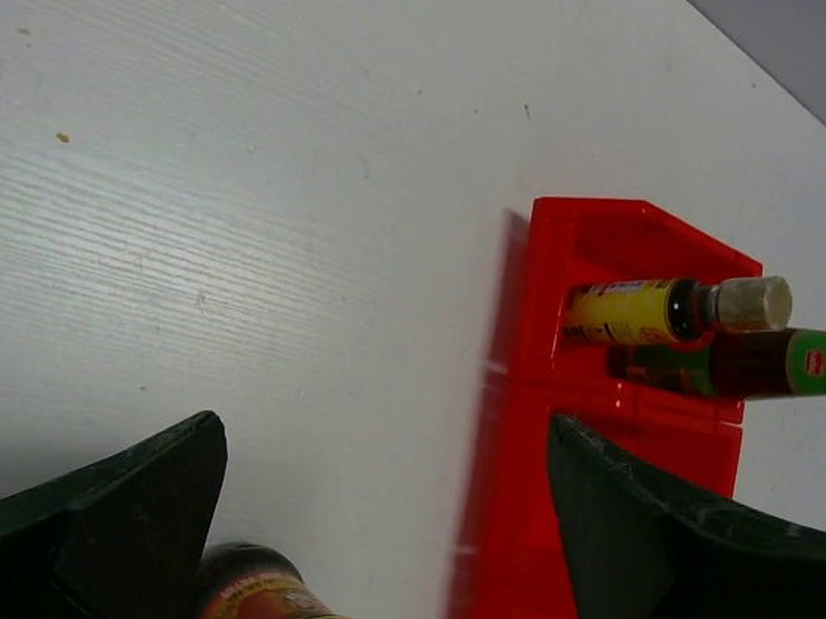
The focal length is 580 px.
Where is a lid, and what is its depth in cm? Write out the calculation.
Location: (755, 302)
Edge pixels: (752, 277), (755, 330)
Span in pixels = √((755 - 752)² + (330 - 277)²) = 53 px
Real span ≈ 2.7 cm
Distance from the camera = focal length · real span / span in pixels = 580 · 2.7 / 53 = 29.5 cm
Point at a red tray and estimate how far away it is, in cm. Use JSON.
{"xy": [640, 237], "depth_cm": 38.1}
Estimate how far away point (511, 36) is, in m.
0.391
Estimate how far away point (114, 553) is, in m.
0.095
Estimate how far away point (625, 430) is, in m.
0.405
